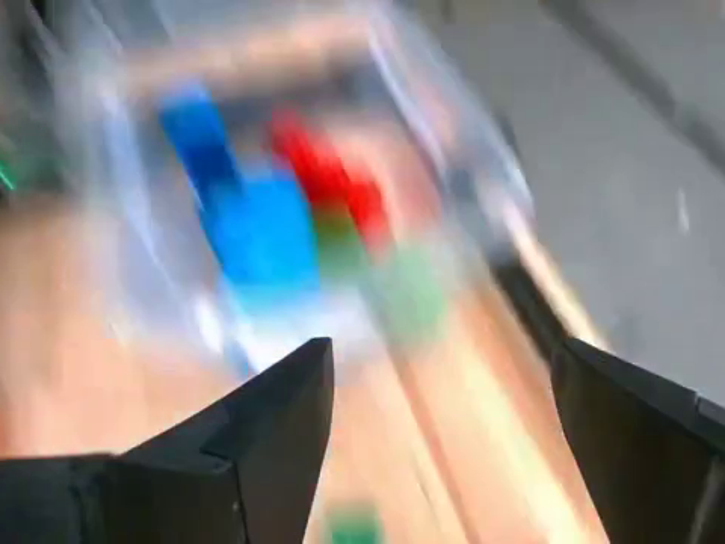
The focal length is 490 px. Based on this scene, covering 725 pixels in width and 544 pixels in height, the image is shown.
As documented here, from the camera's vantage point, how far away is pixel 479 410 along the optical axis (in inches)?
11.52

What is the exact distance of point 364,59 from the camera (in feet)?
1.49

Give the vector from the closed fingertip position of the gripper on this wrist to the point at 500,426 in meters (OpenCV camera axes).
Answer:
(0.063, 0.074, 0.179)

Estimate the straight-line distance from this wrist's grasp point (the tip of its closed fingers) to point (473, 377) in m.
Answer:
0.21

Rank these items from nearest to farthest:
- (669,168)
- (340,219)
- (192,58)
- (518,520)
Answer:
(518,520)
(340,219)
(192,58)
(669,168)

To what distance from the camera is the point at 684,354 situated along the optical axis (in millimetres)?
989

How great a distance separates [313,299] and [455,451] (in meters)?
0.13

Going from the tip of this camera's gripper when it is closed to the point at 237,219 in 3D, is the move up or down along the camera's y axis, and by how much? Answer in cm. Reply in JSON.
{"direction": "up", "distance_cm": 5.4}

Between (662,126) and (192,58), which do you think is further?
(662,126)

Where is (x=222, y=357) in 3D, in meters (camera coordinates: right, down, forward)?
(-0.088, 0.055, 0.321)

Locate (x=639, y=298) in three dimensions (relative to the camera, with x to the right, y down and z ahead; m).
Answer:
(0.623, 0.059, 1.051)

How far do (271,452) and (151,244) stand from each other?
33.2 cm

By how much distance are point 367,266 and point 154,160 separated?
0.656 ft

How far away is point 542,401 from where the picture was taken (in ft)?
0.96

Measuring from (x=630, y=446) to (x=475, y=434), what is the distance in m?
0.23

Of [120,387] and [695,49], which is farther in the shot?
[695,49]

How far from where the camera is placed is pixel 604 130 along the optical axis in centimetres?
132.2

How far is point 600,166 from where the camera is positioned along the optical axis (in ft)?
4.10

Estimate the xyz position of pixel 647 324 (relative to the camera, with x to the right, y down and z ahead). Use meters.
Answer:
(0.622, 0.114, 1.019)

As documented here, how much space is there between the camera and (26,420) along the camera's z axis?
0.31m

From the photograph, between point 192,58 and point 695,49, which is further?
point 695,49

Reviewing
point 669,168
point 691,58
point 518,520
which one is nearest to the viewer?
point 518,520

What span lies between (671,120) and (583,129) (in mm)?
267

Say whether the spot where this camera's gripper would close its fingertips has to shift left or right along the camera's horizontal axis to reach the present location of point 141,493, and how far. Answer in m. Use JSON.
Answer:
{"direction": "left", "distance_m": 0.038}

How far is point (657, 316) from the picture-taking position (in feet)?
3.38

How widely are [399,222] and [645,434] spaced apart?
0.985 ft

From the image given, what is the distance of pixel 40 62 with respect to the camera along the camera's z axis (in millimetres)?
449
